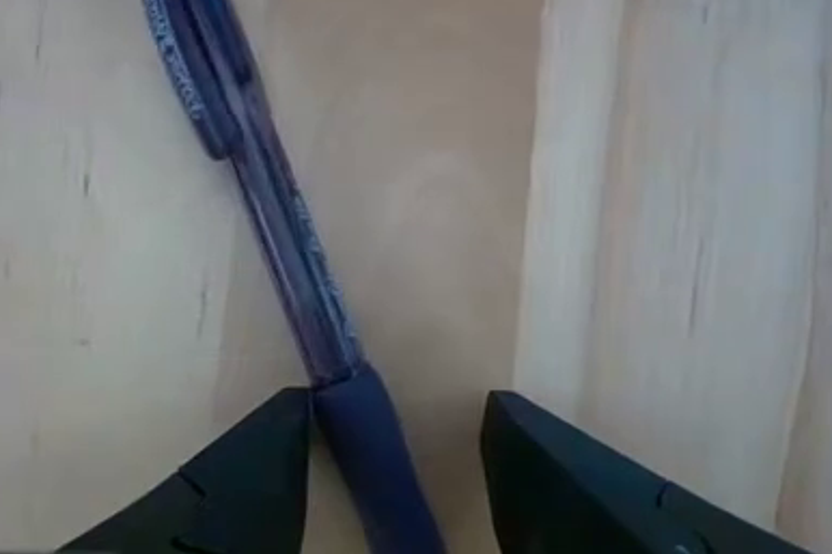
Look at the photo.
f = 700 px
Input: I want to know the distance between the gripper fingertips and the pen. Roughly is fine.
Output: Distance from the claw tips to the pen is estimated at 3 inches.
